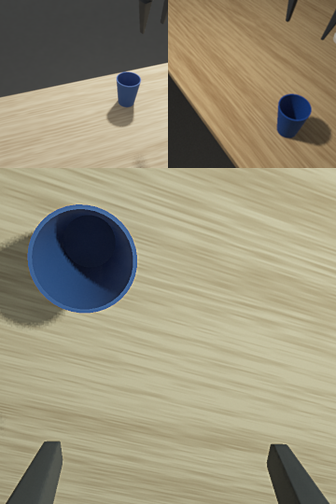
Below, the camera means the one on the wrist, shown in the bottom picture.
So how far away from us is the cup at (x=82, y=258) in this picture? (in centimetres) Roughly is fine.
The cup at (x=82, y=258) sits about 37 cm away.

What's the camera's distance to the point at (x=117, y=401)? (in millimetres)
It's about 439 mm away.

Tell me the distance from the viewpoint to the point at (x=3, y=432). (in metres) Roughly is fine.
Around 0.43 m.

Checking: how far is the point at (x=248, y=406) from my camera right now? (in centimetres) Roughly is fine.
About 46 cm.

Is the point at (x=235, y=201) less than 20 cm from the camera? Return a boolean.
false

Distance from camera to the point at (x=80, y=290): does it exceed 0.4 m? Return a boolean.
false

